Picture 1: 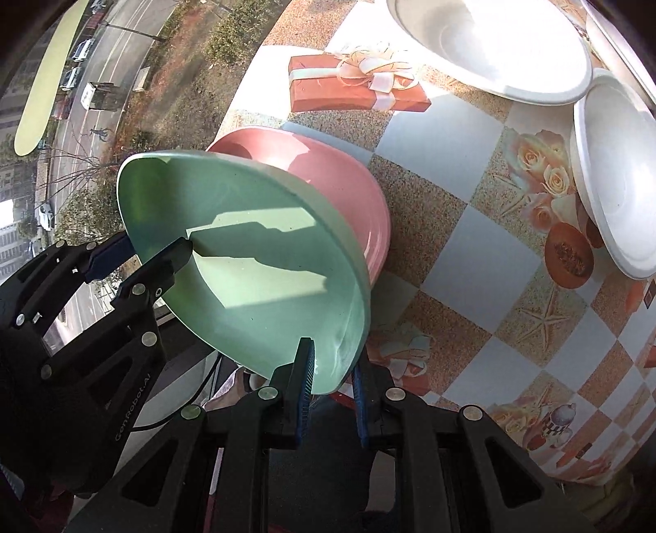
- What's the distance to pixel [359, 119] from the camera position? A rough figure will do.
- 0.17 m
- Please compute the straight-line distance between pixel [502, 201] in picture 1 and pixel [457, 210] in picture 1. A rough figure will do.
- 0.04 m
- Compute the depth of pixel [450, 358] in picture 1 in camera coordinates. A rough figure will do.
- 0.20 m
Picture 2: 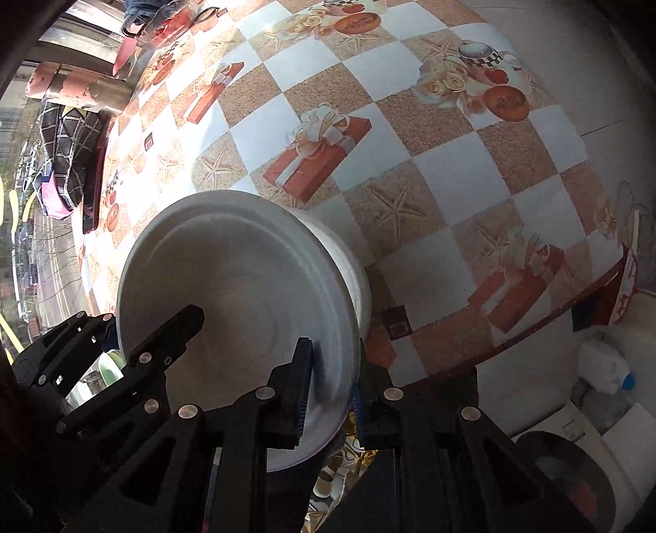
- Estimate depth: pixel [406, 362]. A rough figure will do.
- 0.20 m
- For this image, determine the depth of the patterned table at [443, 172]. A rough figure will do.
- 0.18 m
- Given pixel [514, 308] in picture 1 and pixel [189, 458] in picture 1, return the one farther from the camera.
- Pixel [514, 308] in picture 1
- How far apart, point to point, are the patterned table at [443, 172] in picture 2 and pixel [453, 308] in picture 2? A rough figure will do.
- 0.11 m
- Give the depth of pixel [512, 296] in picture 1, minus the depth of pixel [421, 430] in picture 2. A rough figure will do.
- 0.11 m
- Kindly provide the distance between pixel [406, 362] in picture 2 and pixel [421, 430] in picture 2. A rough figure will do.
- 0.15 m
